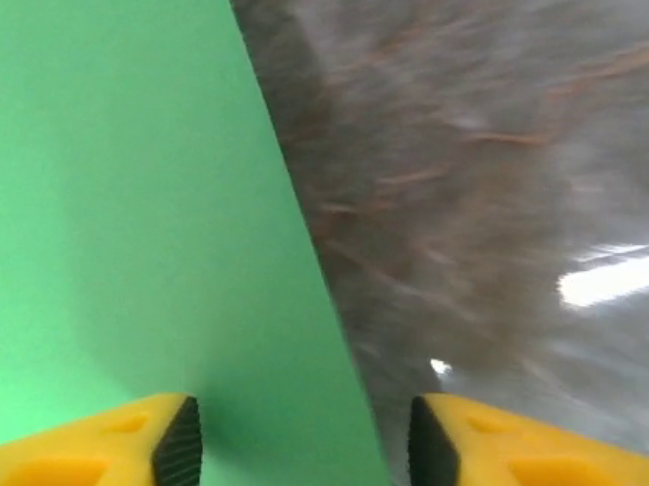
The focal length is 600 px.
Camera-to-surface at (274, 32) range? The scene depth at the surface at (274, 32) is 3.5 inches.
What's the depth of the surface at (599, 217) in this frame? Looking through the camera, the surface at (599, 217) is about 3.6 inches away.
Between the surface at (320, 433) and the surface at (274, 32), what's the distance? Between the surface at (320, 433) and the surface at (274, 32), the distance is 2.6 inches.
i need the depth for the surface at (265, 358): From where the picture was taken, the surface at (265, 358) is about 3.9 inches away.
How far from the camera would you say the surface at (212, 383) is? The distance between the lens and the surface at (212, 383) is 4.0 inches.
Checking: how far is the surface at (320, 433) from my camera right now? The surface at (320, 433) has a depth from the camera of 4.0 inches.
